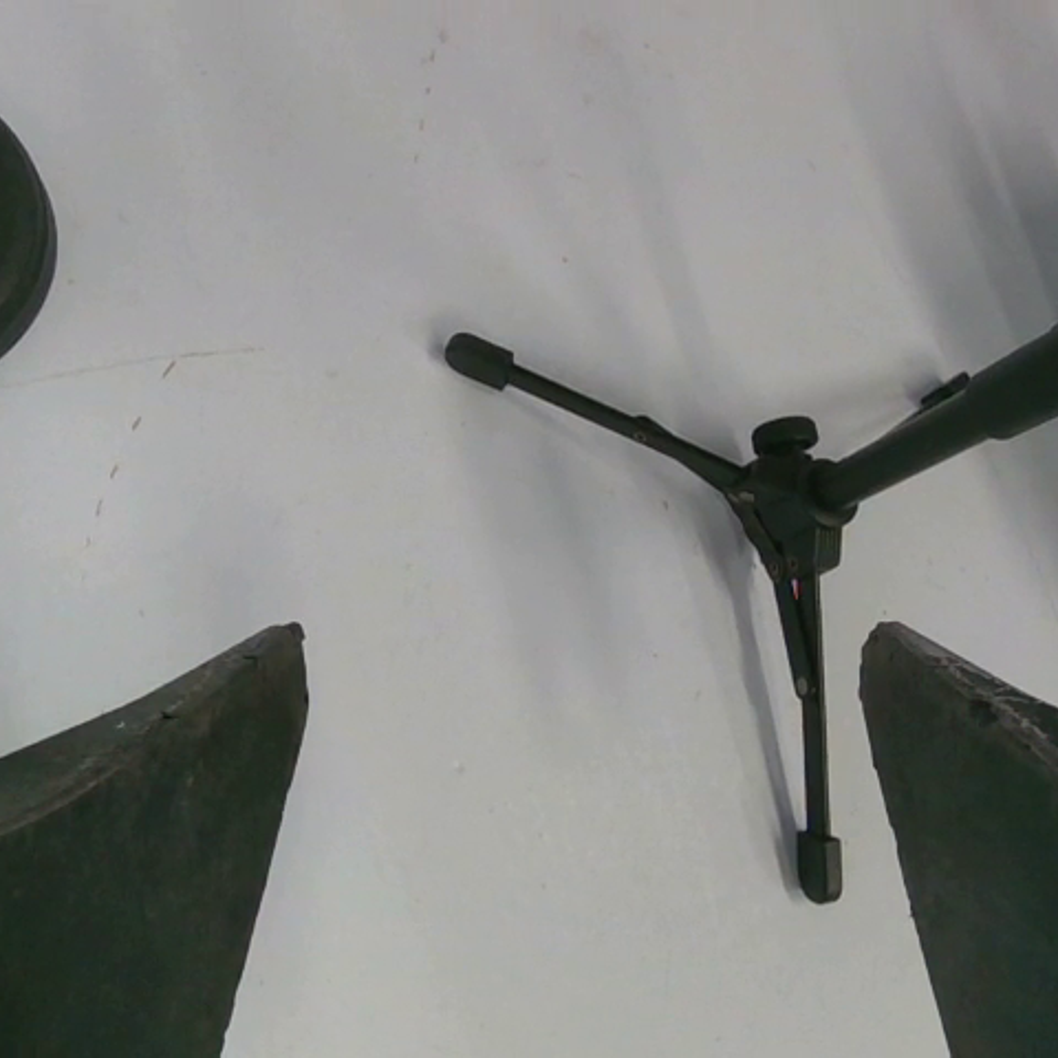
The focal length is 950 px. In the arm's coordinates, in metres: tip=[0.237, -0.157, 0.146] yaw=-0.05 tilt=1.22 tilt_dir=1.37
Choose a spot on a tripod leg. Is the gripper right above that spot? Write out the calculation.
Tripod leg: at (479, 358)
Where the gripper would land: (411, 742)
Gap right in the picture ≈ 0.013 m
Gap up in the picture ≈ 0.119 m
Picture right, in the arm's axes = (cos(yaw), sin(yaw)) = (cos(-0.05), sin(-0.05)) = (0.999, -0.050)
Picture up, in the arm's axes = (-sin(yaw), cos(yaw)) = (0.050, 0.999)
Move = gap right · picture right + gap up · picture up = 0.013 · (0.999, -0.050) + 0.119 · (0.050, 0.999) = (0.019, 0.118) m
Goal = tip + move = (0.237, -0.157) + (0.019, 0.118) = (0.256, -0.039) m
Distance to move = √(0.019² + 0.118²) = 0.120 m
Lined up (within 0.02 m)? 0.120 ≥ 0.02, so no
